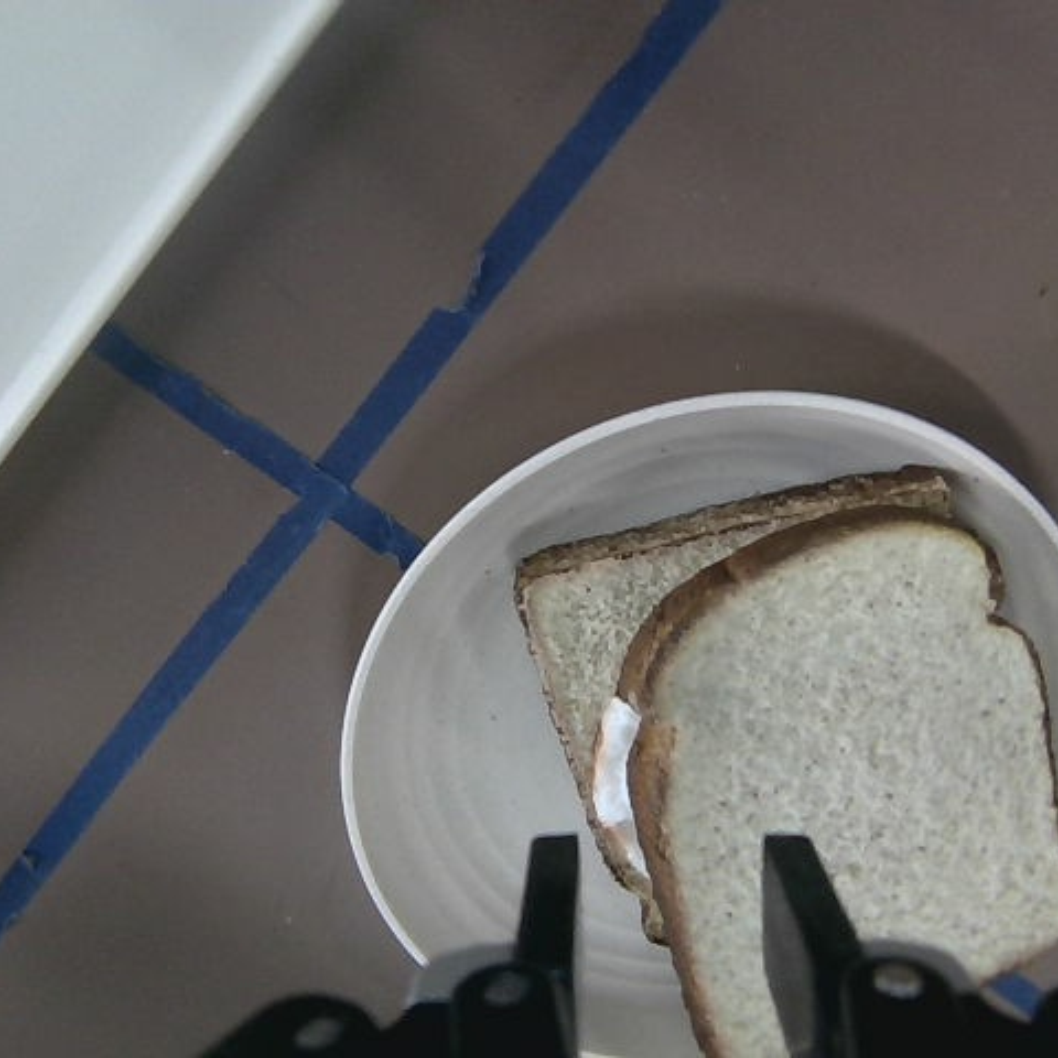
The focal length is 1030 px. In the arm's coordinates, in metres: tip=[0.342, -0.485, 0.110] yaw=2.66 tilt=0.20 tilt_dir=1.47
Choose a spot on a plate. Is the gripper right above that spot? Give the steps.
Plate: at (455, 776)
Spot straight below the gripper: (622, 689)
Offset right in the picture ~ -0.043 m
Offset up in the picture ~ -0.041 m
Picture right, in the arm's axes = (cos(yaw), sin(yaw)) = (cos(2.66), sin(2.66)) = (-0.886, 0.463)
Picture up, in the arm's axes = (-sin(yaw), cos(yaw)) = (-0.463, -0.886)
Move = offset right * picture right + offset up * picture up = -0.043 * (-0.886, 0.463) + (-0.041) * (-0.463, -0.886) = (0.057, 0.016) m
New position = tip + move = (0.342, -0.485) + (0.057, 0.016) = (0.399, -0.469) m
Distance to move = sqrt(0.057**2 + 0.016**2) = 0.059 m
Lined up (within 0.02 m)? 0.059 >= 0.02, so no
